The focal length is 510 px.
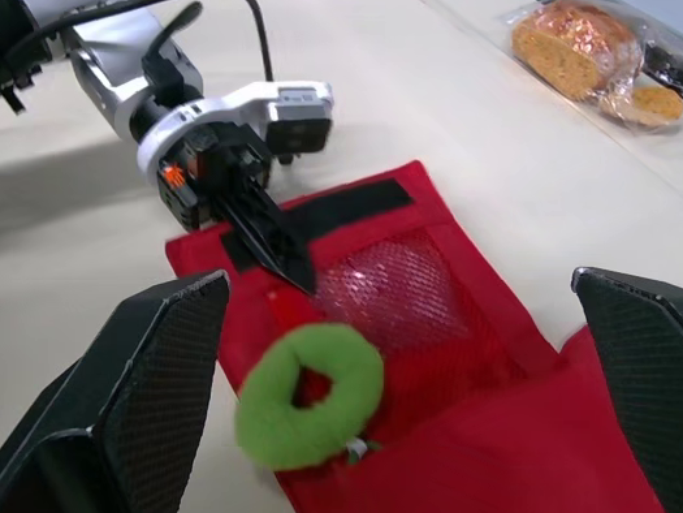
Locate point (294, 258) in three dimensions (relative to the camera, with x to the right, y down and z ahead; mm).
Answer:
(-26, 1, 287)

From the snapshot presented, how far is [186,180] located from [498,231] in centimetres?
22.2

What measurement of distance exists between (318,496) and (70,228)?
0.716ft

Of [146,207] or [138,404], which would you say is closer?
[138,404]

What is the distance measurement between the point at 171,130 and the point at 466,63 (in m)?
0.404

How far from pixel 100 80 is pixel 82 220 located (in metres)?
0.086

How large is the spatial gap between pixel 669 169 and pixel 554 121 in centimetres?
12.1

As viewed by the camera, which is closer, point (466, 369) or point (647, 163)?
point (466, 369)

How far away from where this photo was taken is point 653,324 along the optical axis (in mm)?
75

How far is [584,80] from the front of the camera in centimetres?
53.8

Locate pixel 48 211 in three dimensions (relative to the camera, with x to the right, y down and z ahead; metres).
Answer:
(-0.182, -0.028, 0.317)

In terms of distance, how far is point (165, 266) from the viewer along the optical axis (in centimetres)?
30.4

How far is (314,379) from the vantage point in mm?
249

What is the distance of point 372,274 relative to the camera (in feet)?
0.984

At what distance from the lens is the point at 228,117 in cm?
29.5

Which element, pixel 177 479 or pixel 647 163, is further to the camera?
pixel 647 163

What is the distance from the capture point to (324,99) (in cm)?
31.8

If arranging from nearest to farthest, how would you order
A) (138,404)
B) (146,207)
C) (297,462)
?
(138,404) < (297,462) < (146,207)

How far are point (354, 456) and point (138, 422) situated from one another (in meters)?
0.178

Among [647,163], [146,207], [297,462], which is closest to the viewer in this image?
[297,462]

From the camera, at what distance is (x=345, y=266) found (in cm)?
29.9

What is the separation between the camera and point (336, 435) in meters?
0.227

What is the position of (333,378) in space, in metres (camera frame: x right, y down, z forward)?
(-0.003, 0.059, 0.246)
